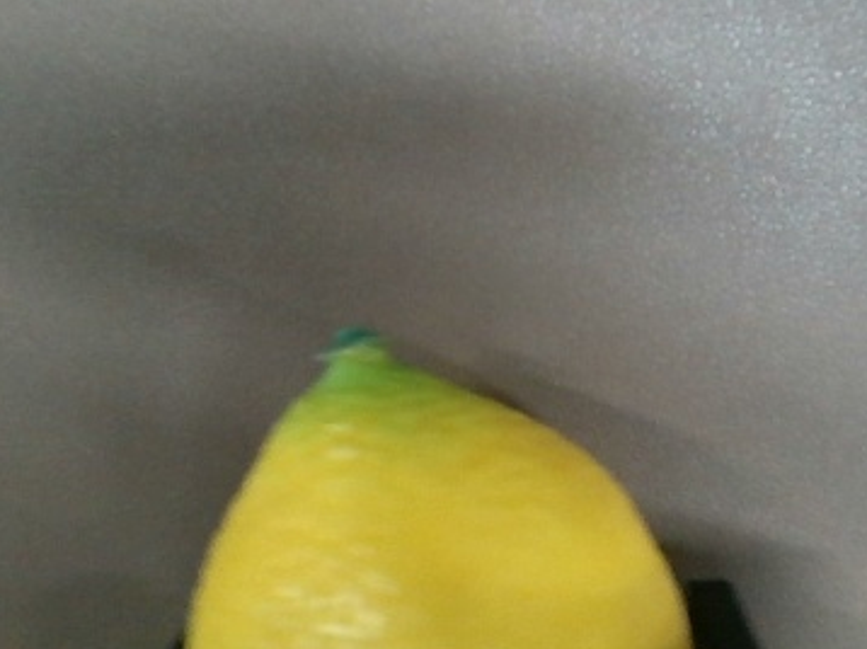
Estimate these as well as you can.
What is the Euclidean distance from the gripper fingertips to the lemon (cm)?
Answer: 6.3
